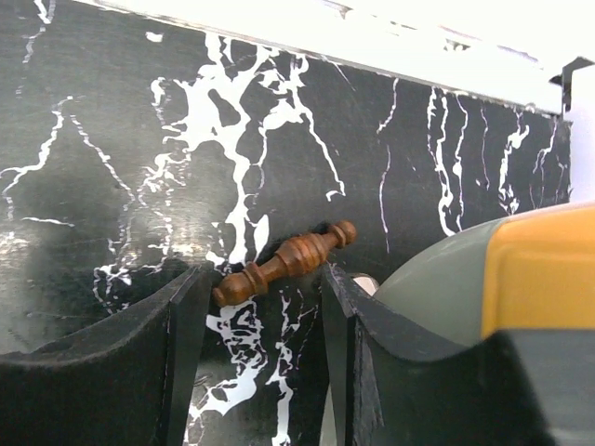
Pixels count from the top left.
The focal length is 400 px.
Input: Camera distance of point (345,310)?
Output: approx. 9.7cm
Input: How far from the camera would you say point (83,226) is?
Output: approx. 14.3cm
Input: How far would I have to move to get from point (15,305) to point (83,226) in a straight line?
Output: approx. 3.4cm
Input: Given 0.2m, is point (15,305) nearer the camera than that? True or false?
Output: true
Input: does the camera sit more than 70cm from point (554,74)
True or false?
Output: false
